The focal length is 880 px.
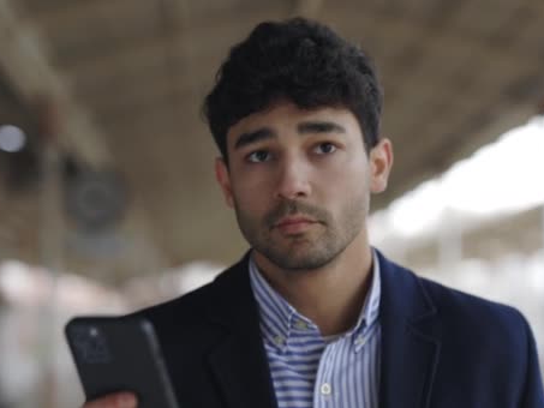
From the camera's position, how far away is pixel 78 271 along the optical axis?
845 inches

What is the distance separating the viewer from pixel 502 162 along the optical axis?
6.54 meters

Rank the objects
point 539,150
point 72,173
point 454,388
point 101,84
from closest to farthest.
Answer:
1. point 454,388
2. point 539,150
3. point 101,84
4. point 72,173

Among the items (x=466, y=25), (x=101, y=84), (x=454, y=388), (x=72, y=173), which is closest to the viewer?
(x=454, y=388)

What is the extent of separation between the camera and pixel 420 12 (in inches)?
284

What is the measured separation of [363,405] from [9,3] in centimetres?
537

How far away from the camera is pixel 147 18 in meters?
7.25

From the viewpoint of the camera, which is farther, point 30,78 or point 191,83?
point 191,83

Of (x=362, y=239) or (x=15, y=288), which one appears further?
(x=15, y=288)

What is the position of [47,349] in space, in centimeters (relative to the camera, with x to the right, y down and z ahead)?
(-214, 139, 839)

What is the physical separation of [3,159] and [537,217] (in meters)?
7.15

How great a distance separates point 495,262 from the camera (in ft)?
29.6

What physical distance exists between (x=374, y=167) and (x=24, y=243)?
43.8 ft

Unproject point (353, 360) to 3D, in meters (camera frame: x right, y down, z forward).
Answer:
(0.13, 0.26, 1.46)

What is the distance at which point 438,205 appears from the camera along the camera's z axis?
9.40 metres

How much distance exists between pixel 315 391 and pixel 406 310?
214 mm

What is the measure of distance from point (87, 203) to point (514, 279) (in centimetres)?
435

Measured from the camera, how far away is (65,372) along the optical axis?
67.4 ft

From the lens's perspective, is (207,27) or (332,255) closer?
(332,255)

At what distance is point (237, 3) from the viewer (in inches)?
301

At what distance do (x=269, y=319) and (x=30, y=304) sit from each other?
659 inches

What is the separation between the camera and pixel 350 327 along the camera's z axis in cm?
152

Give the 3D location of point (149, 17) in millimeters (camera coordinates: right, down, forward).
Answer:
(-1006, -1534, 7235)
